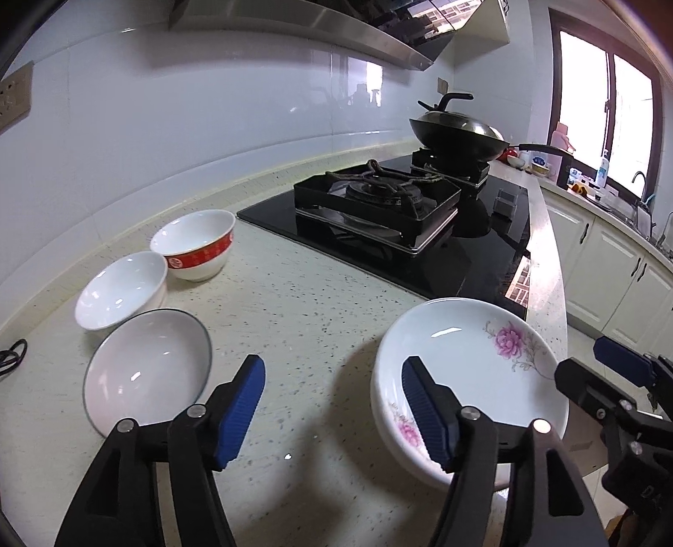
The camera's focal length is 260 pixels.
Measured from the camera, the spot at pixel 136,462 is 4.2 cm away.
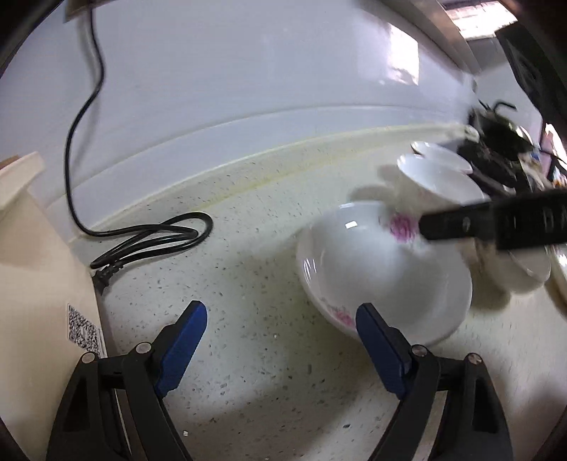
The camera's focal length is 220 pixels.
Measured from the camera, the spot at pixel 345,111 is 31.2 cm away.
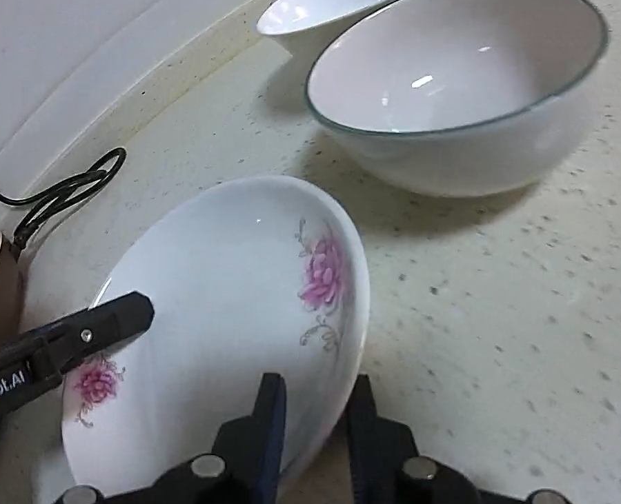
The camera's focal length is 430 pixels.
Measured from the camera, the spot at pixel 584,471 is 8.2 cm away.
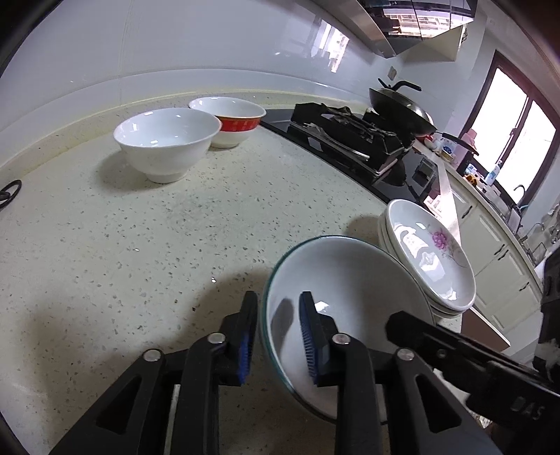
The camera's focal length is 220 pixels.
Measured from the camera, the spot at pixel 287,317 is 11.7 cm away.
